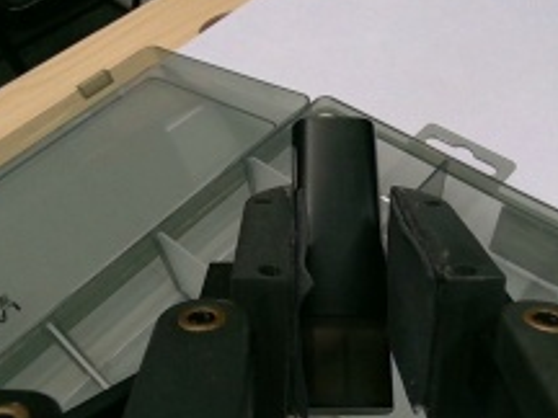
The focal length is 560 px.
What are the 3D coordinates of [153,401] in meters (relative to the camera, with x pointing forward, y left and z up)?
(0.059, 0.013, -0.020)

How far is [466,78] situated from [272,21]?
0.419 feet

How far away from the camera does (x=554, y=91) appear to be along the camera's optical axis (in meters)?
0.29

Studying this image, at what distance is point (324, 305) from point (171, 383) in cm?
3.6

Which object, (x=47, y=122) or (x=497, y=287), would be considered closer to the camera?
(x=497, y=287)

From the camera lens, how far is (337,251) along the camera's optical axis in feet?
0.31

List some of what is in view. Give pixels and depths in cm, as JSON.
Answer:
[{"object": "tray", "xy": [536, 241], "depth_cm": 20.5}, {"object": "lid", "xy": [52, 212], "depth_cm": 27.1}]

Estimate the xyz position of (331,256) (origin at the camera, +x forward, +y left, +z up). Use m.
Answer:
(0.095, -0.009, -0.008)

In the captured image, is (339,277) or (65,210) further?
(65,210)

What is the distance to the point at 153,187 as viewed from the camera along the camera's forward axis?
0.27 m

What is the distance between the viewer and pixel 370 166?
0.338 feet

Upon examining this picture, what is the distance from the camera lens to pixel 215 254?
0.784 ft

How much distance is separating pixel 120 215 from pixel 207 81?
0.286 ft

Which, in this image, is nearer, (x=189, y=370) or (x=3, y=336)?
(x=189, y=370)

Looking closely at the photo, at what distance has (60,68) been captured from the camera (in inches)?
15.50

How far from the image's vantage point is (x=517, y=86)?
0.986 ft

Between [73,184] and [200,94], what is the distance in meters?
0.08

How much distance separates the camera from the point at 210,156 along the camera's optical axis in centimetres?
27.5
